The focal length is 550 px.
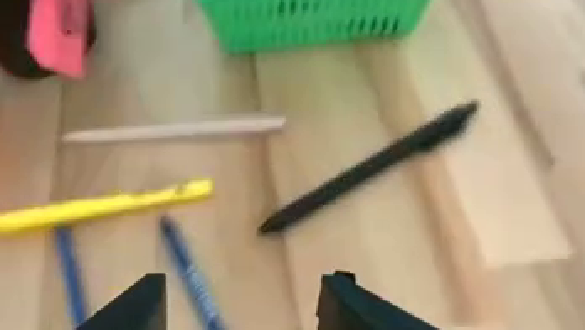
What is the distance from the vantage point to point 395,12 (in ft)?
1.170

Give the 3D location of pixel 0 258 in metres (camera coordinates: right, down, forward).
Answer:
(-0.172, 0.055, 0.296)

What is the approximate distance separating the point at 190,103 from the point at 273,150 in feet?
0.226

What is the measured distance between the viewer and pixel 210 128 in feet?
1.100

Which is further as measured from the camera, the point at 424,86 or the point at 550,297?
the point at 424,86

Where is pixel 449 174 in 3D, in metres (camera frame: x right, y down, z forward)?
(0.083, 0.006, 0.314)

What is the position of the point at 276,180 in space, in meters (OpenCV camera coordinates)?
(-0.010, 0.010, 0.317)

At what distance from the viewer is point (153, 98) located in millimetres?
361

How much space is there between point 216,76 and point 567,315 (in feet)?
0.788

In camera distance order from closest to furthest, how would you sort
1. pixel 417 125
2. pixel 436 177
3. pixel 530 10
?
pixel 436 177 → pixel 417 125 → pixel 530 10

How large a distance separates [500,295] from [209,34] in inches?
9.90

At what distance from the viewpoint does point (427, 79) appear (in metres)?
0.354

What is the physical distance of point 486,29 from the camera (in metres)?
0.377

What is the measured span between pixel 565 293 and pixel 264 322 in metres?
0.139

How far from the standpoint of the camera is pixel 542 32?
14.60 inches

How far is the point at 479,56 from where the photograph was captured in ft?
1.190

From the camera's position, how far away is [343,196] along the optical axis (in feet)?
1.015

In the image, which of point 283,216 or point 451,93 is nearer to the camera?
point 283,216

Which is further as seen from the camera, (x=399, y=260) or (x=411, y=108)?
(x=411, y=108)

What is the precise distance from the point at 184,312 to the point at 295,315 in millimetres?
56

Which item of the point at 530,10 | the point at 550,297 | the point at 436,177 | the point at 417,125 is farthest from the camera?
the point at 530,10

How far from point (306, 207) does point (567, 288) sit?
0.414 feet

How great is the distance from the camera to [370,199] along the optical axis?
0.307 metres
